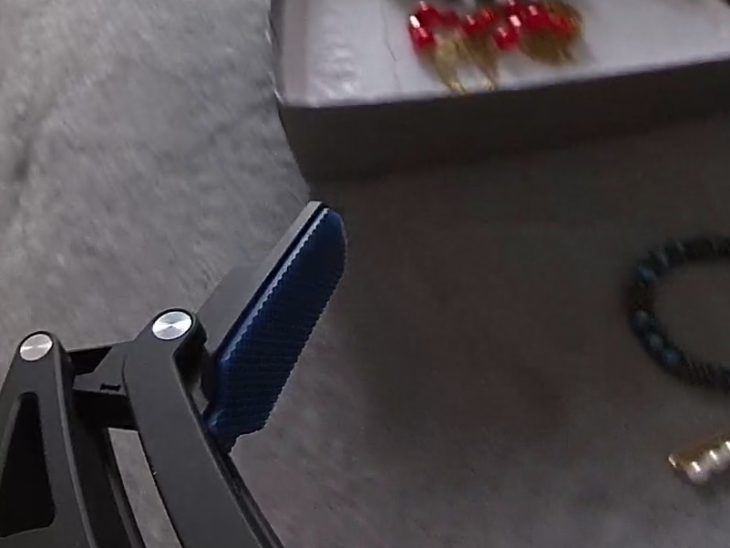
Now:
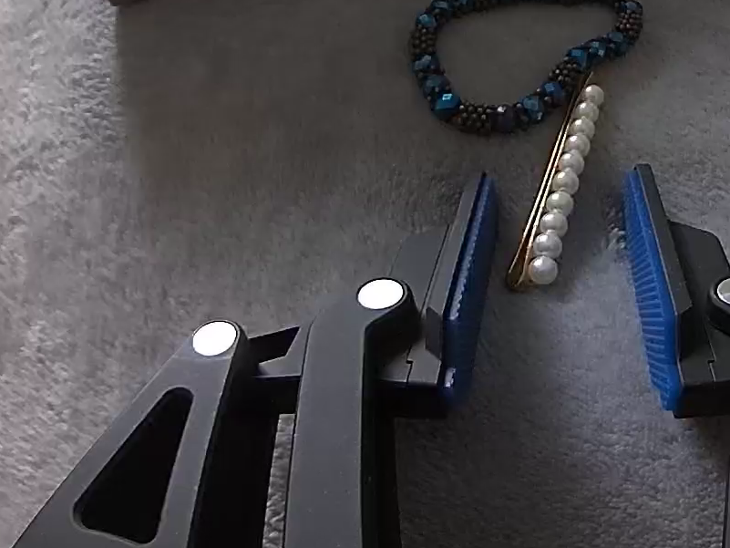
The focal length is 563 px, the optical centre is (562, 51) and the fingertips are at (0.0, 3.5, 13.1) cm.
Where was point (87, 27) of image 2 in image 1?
[274, 195]
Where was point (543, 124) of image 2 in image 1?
out of view
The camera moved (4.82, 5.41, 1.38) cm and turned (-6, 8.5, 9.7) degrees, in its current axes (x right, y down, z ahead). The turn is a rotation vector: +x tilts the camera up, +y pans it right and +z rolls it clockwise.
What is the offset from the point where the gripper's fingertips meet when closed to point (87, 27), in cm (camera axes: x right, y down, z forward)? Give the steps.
Same point in image 1: (274, 195)
Lens distortion: too large to triangulate
Depth ≈ 13.5 cm
Right of the camera ≈ -15.6 cm
Down from the camera ≈ -0.8 cm
From the fingertips = (right, down, depth) - fingertips = (-15.6, -0.8, 13.5) - (0.0, 3.5, 13.1) = (-15.6, -4.3, 0.4) cm
Would closing now pinch that exact spot? no
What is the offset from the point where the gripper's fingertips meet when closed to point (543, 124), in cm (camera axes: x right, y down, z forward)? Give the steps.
Same point in image 1: out of view, so can't triangulate
Depth ≈ 13.6 cm
Right of the camera = (x - centre x) · depth / focal length = (543 - 562) · 13.6 / 563 = -0.5 cm
Down from the camera = (y - centre y) · depth / focal length = (124 - 51) · 13.6 / 563 = 1.8 cm
From the fingertips = (right, down, depth) - fingertips = (-0.5, 1.8, 13.6) - (0.0, 3.5, 13.1) = (-0.5, -1.7, 0.5) cm
Would closing now pinch that exact spot? maybe
